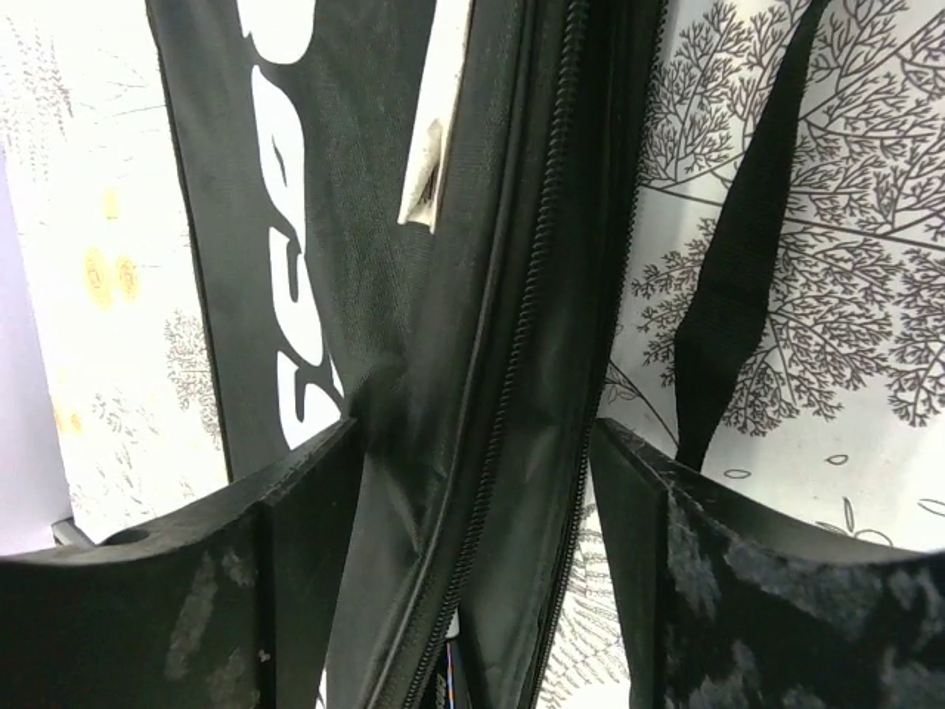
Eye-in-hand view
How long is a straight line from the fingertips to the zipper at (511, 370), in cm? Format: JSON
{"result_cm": 3.7}
